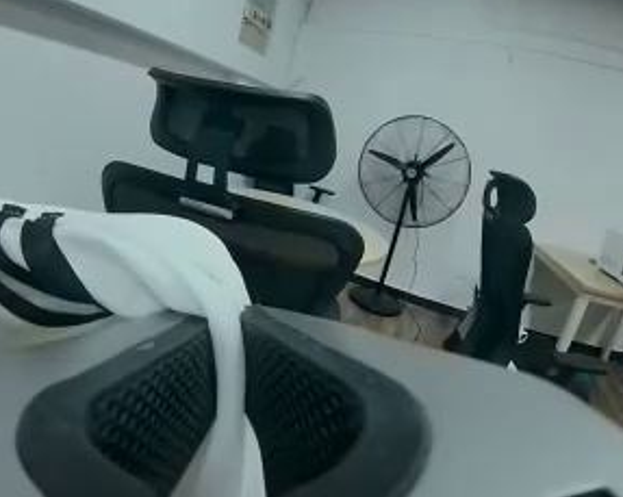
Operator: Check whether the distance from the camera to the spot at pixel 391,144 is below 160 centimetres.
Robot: nope
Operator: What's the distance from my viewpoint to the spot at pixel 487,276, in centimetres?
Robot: 133.3 centimetres
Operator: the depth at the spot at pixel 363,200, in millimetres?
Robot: 2805 millimetres
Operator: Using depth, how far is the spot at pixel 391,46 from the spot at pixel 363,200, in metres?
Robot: 1.323 metres
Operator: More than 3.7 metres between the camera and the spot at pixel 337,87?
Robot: nope
